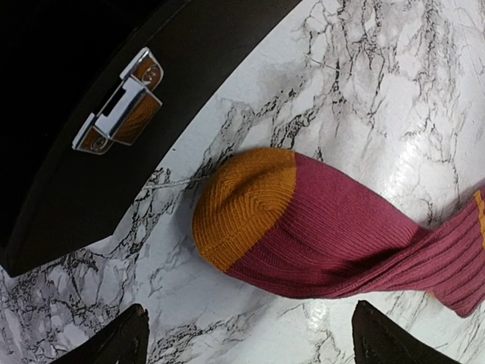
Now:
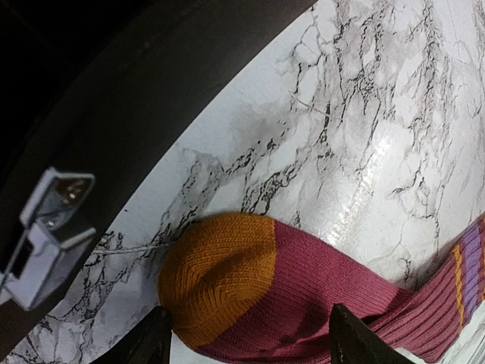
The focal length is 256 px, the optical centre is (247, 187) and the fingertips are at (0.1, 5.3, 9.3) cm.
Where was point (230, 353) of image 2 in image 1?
[261, 269]
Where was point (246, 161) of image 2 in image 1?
[272, 106]
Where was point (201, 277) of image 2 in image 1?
[233, 190]
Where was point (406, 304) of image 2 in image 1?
[428, 237]
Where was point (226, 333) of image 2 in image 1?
[255, 246]
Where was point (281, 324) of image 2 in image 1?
[305, 235]
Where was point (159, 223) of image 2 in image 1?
[202, 158]
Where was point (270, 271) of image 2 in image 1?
[292, 180]
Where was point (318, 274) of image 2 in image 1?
[337, 192]
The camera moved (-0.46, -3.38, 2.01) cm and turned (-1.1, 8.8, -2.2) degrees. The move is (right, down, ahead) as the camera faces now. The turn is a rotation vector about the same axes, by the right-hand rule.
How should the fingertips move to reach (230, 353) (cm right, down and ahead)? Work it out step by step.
Same point in image 1: (261, 269)
Lens distortion: too large to triangulate
Estimated depth ~ 9.7 cm
Right of the camera ~ -0.7 cm
Down from the camera ~ 7.3 cm
Offset = (right, down, depth) - fingertips = (-0.7, 7.3, 9.7) - (0.1, 5.3, 9.3) = (-0.8, 2.0, 0.4) cm
Between the fingers? no
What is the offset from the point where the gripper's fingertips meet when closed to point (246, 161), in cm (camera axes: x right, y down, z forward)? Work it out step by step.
Same point in image 1: (272, 106)
Lens distortion: small
Without the rotation = (272, 106) rotated by (1.1, -8.8, 2.2) degrees = (236, 101)
Shift in y = 101 - 161 = -60 px
Pixels from centre = 101 - 187 = -86 px
Depth = (focal length * move down - pixels from centre * move ahead) / shift = (256 * (-3.38) - (-86) * 2.01) / (-60) = (-865.28 - (-172.86)) / (-60) = -692.42 / (-60) = 11.5 cm
Right of the camera = (x - centre x) * depth / focal length = (246 - 247) * 11.5 / 256 = 0.0 cm
Down from the camera = (y - centre y) * depth / focal length = (161 - 187) * 11.5 / 256 = -1.2 cm
Offset = (right, down, depth) - fingertips = (0.0, -1.2, 11.5) - (0.1, 5.3, 9.3) = (-0.1, -6.5, 2.2) cm
Between the fingers? no
